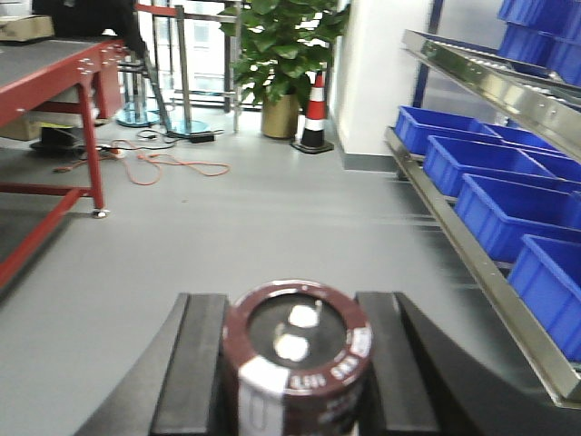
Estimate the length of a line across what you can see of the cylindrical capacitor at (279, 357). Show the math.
True size ≈ 2.9 cm
Endpoints: (225, 357), (369, 357)
Apparent size = 369 − 225 = 144 px
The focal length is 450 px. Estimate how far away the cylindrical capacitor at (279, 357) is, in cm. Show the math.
Depth = focal length × true size / apparent size = 450 × 2.9 / 144 = 9.1 cm
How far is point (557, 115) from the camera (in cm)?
117.7
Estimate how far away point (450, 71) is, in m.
1.821
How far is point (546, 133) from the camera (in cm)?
120.7
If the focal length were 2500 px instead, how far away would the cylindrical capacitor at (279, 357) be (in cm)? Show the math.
Depth = focal length × true size / apparent size = 2500 × 2.9 / 144 = 50.3 cm
